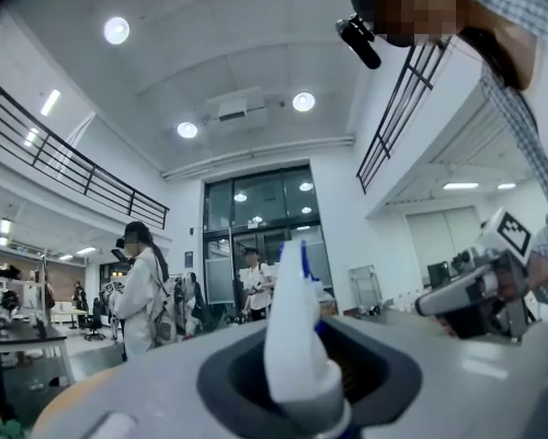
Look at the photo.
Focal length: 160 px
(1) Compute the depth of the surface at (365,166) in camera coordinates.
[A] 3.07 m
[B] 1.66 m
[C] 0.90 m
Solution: [A]
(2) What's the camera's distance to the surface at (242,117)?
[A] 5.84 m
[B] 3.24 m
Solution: [B]
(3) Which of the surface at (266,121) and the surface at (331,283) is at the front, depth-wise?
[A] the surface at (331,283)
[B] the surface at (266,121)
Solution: [A]
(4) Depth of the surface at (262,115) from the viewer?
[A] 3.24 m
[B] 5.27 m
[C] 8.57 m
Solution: [A]
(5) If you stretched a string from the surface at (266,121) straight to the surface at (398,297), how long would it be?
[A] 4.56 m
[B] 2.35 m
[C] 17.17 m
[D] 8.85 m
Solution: [A]
